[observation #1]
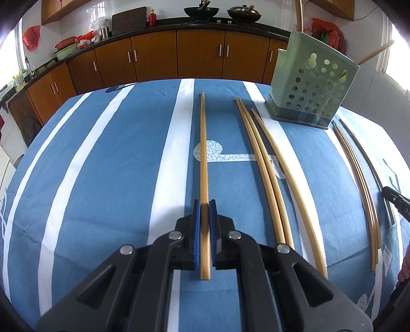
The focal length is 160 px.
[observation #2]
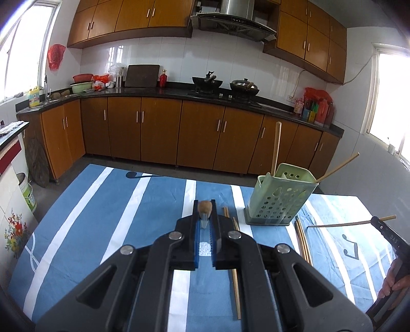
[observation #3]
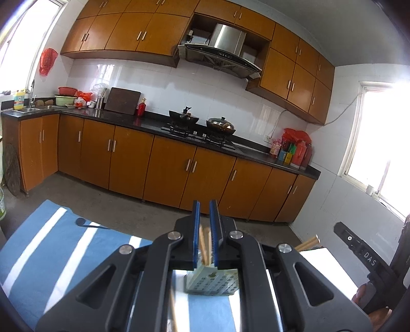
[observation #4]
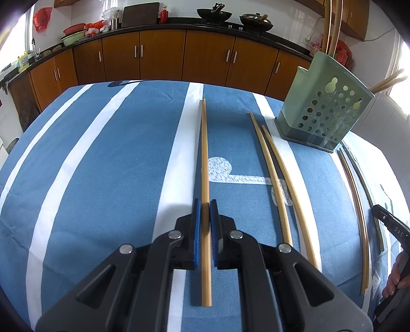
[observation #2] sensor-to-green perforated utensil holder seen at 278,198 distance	30.3 centimeters
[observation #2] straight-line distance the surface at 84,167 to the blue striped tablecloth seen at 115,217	155.2 centimeters
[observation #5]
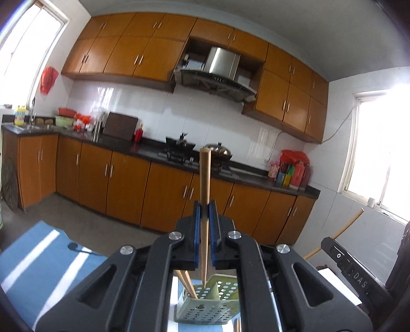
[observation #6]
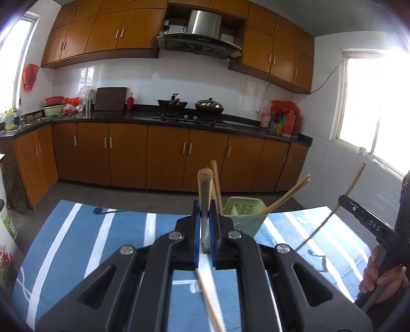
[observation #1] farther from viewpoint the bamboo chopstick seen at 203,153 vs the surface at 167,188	the bamboo chopstick seen at 203,153
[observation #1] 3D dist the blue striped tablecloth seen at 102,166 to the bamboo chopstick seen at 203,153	11.9 centimeters
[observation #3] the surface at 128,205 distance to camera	141.1 centimeters
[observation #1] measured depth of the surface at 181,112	22.1 centimeters
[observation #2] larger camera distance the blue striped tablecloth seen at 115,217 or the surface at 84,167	the surface at 84,167
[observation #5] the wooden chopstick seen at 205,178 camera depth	10.3 centimeters
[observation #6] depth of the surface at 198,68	167.3 centimeters
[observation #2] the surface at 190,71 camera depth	163.8 centimeters
